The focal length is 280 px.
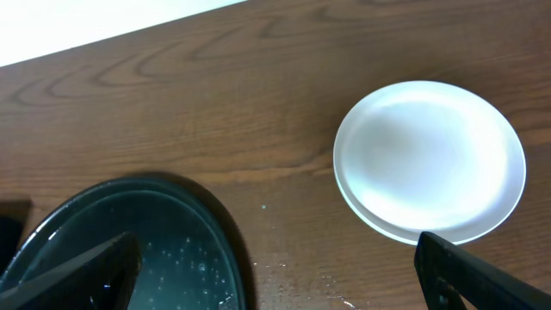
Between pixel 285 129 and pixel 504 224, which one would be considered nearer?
pixel 504 224

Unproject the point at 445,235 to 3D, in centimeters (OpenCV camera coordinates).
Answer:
(17.7, 8.4, 28.4)

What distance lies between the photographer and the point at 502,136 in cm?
29.7

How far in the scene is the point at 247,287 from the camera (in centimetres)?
31.7

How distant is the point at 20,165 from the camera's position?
482 millimetres

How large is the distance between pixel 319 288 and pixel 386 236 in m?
0.09

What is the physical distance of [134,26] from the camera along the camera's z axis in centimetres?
53.5

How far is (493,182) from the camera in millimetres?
292

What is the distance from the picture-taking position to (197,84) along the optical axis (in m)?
0.46

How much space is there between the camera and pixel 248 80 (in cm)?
43.3

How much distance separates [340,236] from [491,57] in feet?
0.98

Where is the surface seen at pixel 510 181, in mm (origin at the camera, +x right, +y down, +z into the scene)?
(244, 28, 284)

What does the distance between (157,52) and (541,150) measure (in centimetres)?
57.2

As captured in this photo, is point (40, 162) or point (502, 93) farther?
point (40, 162)

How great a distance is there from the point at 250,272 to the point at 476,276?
28.6cm

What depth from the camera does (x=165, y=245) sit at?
1.166 feet

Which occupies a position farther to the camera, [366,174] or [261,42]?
[261,42]

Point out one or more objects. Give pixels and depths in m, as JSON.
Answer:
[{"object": "black tray", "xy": [155, 186], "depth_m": 0.380}, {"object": "plates", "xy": [430, 159], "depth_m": 0.318}, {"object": "worktop", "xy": [215, 95], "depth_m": 0.437}]
